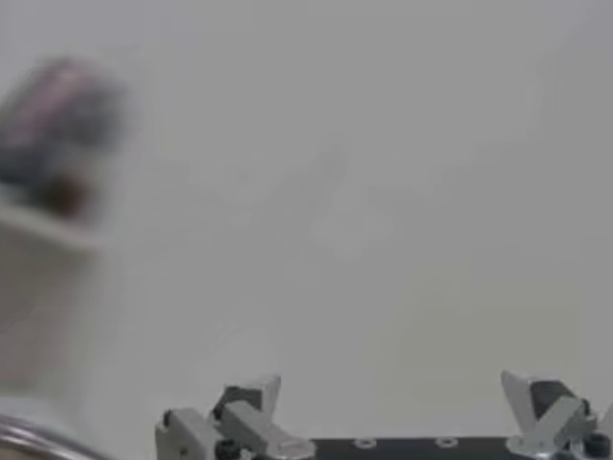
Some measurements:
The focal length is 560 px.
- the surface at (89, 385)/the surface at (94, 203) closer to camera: The surface at (89, 385).
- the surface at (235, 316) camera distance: 0.750 m.
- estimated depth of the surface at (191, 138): 0.962 m.
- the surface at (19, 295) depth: 1.130 m.
